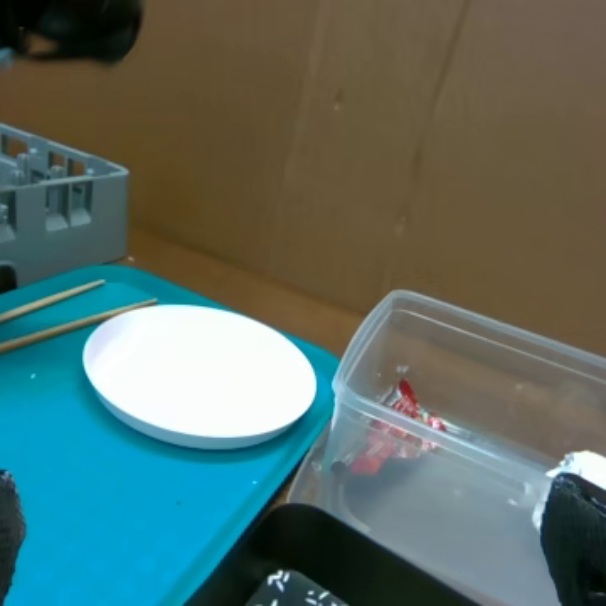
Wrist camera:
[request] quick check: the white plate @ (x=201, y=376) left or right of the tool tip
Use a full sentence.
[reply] Relative to the gripper, the white plate @ (x=201, y=376) is on the left.
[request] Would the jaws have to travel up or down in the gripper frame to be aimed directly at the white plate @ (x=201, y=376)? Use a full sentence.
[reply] To aim directly at the white plate @ (x=201, y=376), the end effector must shift, in its own frame, down.
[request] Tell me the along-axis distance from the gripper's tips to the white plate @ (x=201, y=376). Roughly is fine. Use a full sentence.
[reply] Along where the gripper points, the separation between its tips and the white plate @ (x=201, y=376) is 0.31 m.
